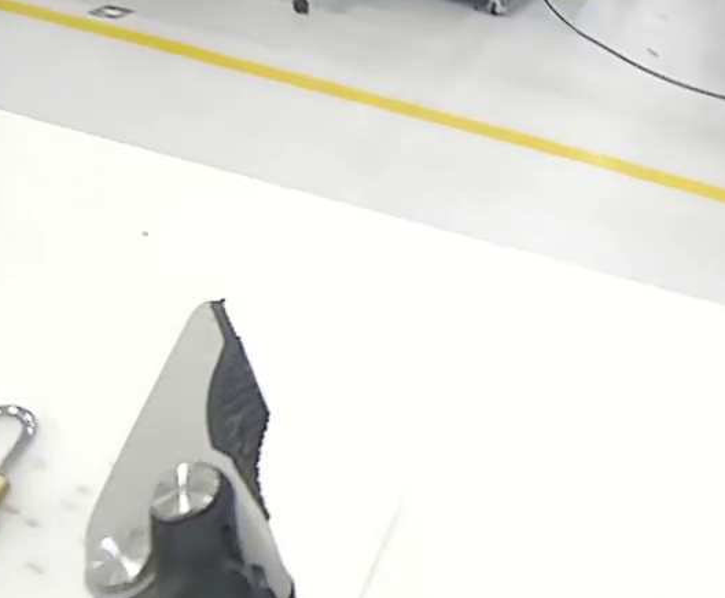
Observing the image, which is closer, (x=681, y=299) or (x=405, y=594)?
(x=405, y=594)

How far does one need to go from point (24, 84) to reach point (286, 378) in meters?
2.329

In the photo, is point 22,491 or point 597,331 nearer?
point 22,491

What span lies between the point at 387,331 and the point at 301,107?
201.0 centimetres

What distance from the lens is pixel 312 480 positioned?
1.161 ft

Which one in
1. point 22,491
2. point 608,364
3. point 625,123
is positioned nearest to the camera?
point 22,491

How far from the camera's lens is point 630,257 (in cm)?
174.7

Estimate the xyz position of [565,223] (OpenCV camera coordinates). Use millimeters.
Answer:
(598, -222, 1861)

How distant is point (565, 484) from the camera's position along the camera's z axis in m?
0.348

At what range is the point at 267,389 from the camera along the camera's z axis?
39.7 centimetres

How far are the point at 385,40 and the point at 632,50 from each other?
1234mm

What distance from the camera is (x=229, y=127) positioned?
2.187m

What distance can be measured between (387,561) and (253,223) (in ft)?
0.899

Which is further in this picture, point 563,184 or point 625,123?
point 625,123

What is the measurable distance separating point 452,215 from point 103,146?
1.383 m

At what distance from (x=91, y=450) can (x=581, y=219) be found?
5.668 ft

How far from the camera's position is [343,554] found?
0.325 m

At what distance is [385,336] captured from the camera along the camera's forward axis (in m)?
0.429

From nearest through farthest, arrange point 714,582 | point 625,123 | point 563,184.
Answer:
point 714,582, point 563,184, point 625,123

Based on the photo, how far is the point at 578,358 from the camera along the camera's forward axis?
0.416 m

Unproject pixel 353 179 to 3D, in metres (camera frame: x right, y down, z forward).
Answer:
(-0.018, -0.356, 1.994)

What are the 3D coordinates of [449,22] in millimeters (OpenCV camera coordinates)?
(407, -1302, 3018)

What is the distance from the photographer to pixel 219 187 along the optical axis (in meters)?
0.538
